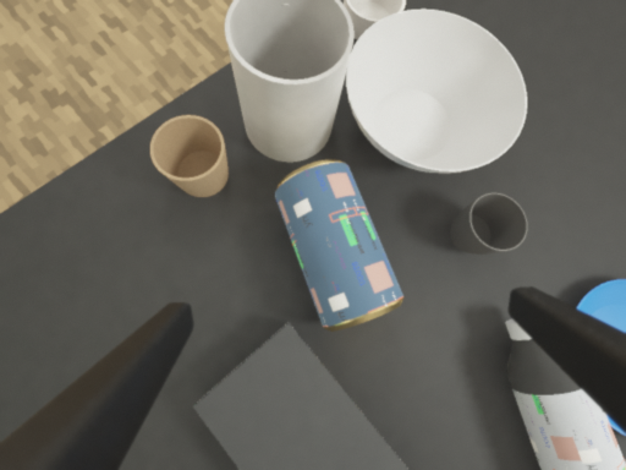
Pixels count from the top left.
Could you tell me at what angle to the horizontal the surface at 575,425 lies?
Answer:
24°.
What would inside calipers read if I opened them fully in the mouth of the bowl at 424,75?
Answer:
15.4 centimeters.
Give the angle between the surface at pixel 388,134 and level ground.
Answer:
0°.
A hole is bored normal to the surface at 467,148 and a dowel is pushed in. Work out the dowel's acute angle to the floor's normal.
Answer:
52°.
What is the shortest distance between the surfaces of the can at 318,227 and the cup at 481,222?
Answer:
7.3 centimeters.
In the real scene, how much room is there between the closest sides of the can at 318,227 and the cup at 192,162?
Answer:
4.8 centimeters.
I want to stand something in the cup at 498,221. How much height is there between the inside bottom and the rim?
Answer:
4.0 centimeters.
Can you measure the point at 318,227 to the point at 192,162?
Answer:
14.6 centimeters.
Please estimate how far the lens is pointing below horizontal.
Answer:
76°.
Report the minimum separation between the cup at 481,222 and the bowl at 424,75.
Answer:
2.4 centimeters.
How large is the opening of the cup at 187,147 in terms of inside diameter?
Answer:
5.2 centimeters.
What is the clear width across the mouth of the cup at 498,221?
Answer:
4.7 centimeters.
